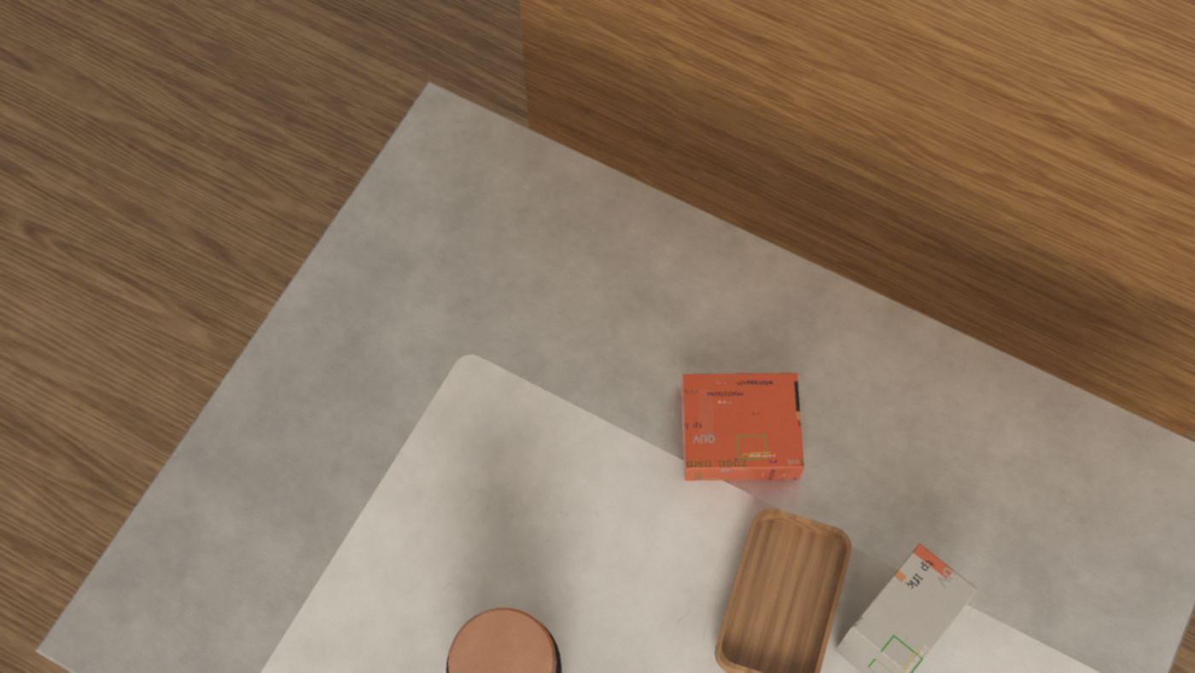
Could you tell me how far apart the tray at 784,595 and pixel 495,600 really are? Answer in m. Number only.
0.206
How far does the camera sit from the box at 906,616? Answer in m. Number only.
0.996
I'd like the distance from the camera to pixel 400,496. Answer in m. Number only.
1.106
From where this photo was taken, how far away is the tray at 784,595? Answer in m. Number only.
1.073
